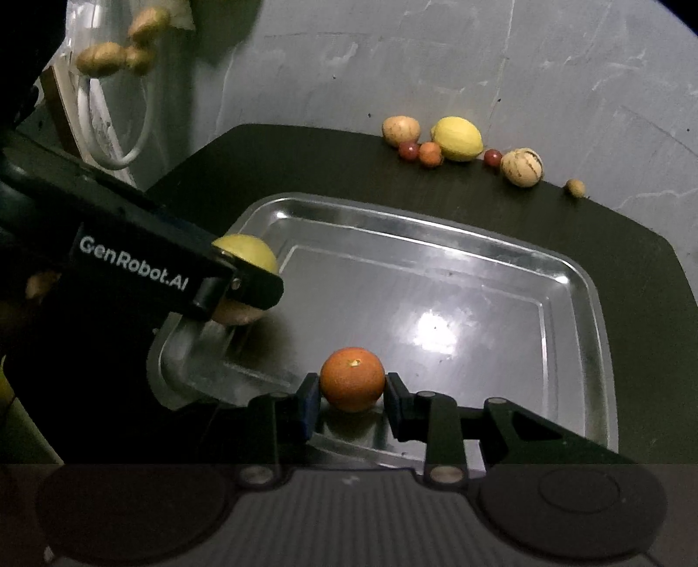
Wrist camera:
The orange at column 352, row 379 appears at a camera distance of 14.0 cm.
The surface at column 550, row 412 appears at a camera distance of 18.4 cm.
The surface at column 575, row 200 appears at a camera distance of 33.0 cm.
The surface at column 405, row 320 appears at a camera distance of 22.8 cm.
The surface at column 244, row 91 appears at a camera distance of 39.8 cm.
The surface at column 408, row 383 appears at a camera distance of 20.1 cm.
Comparing the surface at column 600, row 313 and the surface at column 457, row 39, the more distant object is the surface at column 457, row 39.
